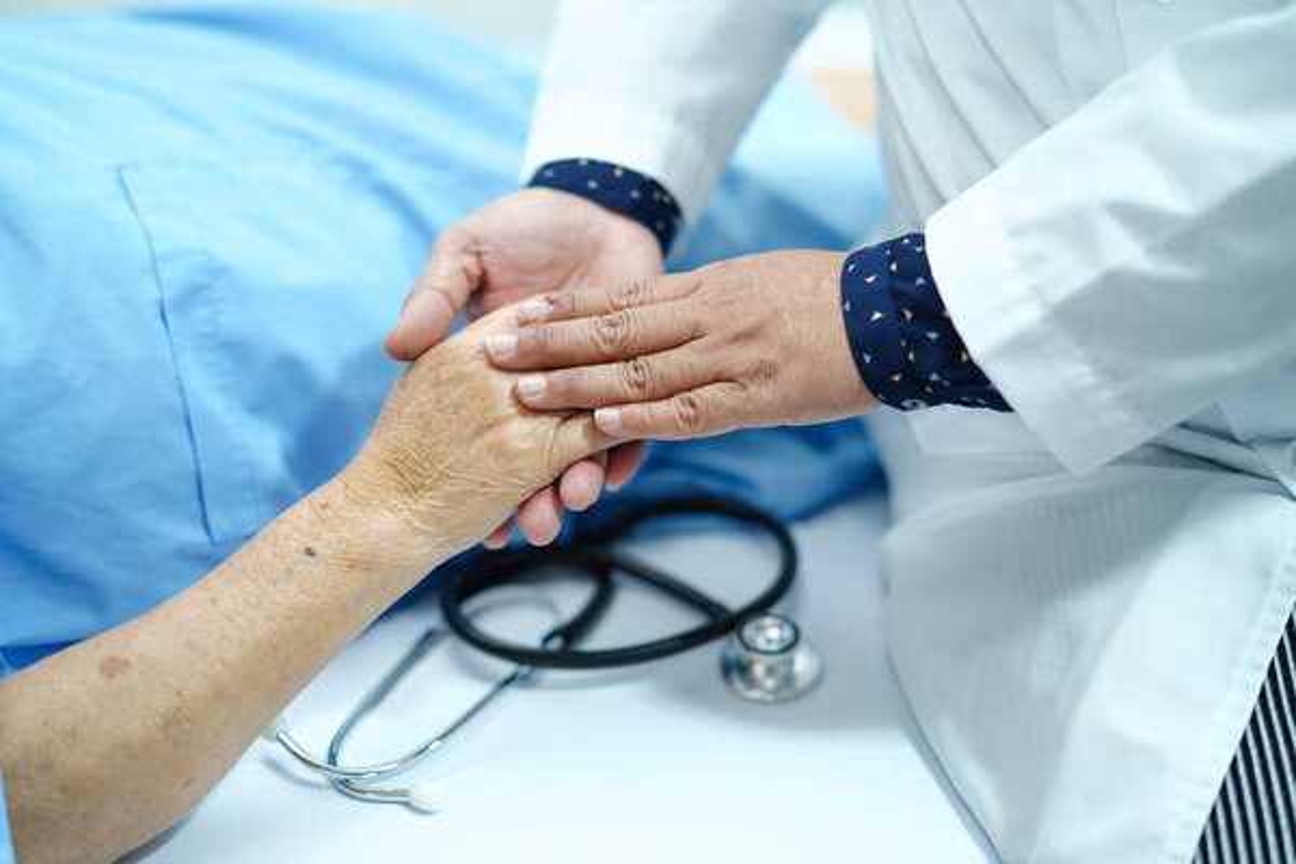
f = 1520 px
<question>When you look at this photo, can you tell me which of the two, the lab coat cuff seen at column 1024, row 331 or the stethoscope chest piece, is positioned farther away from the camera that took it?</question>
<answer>The stethoscope chest piece</answer>
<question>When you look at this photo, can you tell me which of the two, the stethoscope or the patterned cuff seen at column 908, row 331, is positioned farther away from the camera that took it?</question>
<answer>The stethoscope</answer>
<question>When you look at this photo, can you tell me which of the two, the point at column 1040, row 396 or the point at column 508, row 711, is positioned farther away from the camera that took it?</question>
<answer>The point at column 508, row 711</answer>
